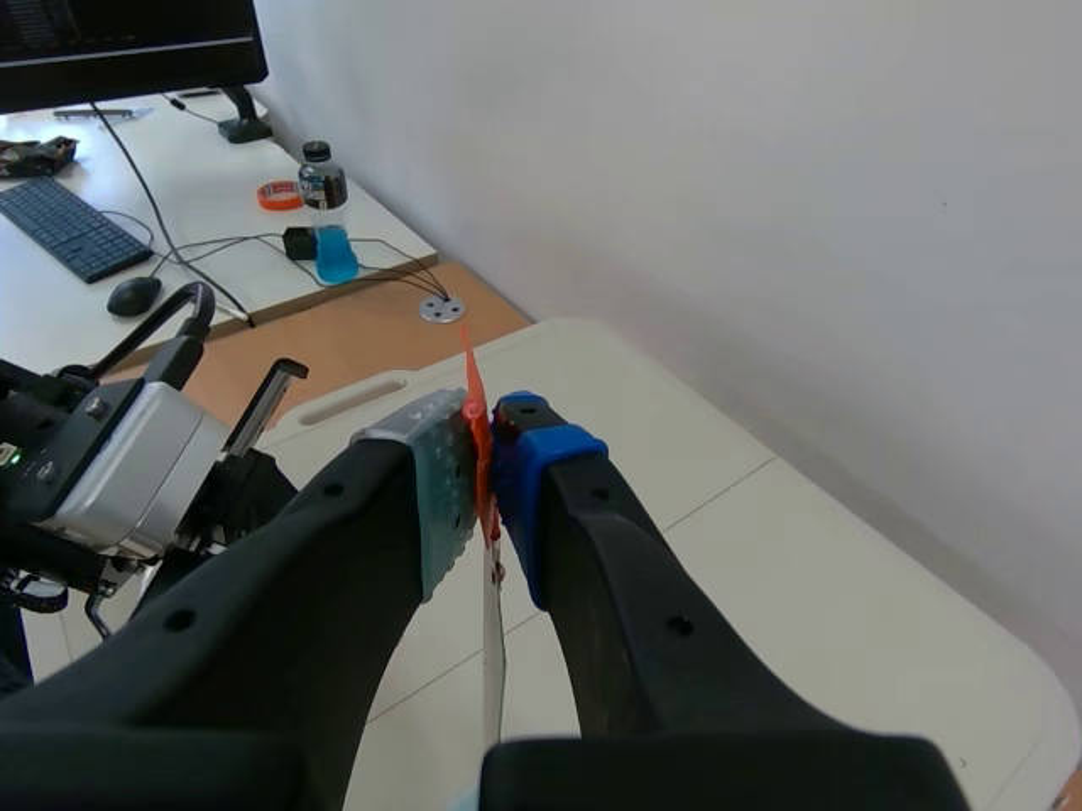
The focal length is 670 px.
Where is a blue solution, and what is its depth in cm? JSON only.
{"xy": [335, 261], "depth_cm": 108.7}
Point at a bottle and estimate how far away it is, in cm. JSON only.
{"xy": [325, 193], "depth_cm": 99.4}
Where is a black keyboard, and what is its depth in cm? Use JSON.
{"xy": [92, 245], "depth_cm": 110.7}
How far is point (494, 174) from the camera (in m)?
0.994
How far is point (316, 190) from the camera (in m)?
0.987
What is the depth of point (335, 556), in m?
0.080
